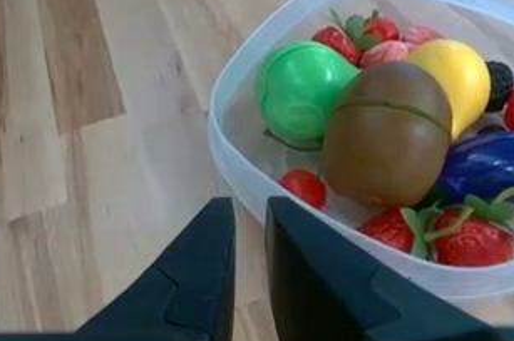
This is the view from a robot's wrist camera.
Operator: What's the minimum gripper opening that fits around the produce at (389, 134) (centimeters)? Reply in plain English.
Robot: In reality, the produce at (389, 134) is 4.8 centimeters wide.
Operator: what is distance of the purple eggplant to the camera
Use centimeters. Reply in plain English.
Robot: In this image, the depth of the purple eggplant is roughly 23.6 centimeters.
